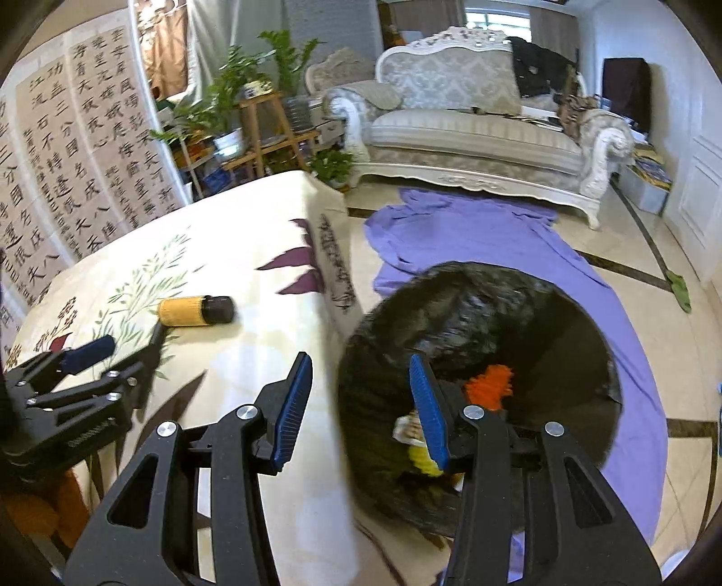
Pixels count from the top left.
Between point (324, 84) and point (138, 312), the one lying at greater depth is point (324, 84).
Along the camera's viewing axis, point (332, 222) is 42.4 centimeters out.
distance from point (372, 192) to point (138, 312) is roughly 164.3 centimeters
Of point (357, 189) and point (481, 130), the lower depth value goes to point (481, 130).
The distance between the lens and point (372, 192) is 169.9 centimeters.
As the crow flies, point (357, 189) to point (324, 84) is 185.1 centimeters.
Point (266, 101) has a depth from the camera of 109.2 centimeters.
The 3D distance between point (266, 101) and point (332, 222) comes to 115.7 centimeters.
